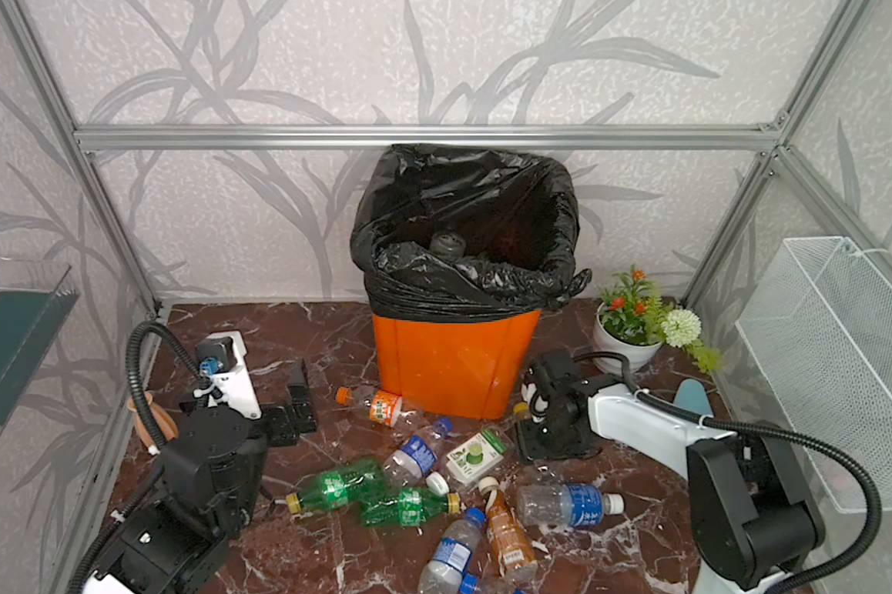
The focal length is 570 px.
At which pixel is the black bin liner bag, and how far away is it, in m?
(453, 235), 1.038 m
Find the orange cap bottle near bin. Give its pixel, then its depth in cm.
(388, 409), 99.2 cm
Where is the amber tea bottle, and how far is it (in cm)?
(502, 523), 85.9 cm
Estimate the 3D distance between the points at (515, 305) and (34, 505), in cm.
80.0
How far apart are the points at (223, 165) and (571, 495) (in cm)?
82.0
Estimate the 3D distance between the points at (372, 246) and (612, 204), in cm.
58.7
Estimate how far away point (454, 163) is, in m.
0.915
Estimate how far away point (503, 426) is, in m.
1.036
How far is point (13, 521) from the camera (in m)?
0.842
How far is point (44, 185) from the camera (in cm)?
91.4
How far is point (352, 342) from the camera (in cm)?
116.3
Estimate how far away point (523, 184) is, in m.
0.925
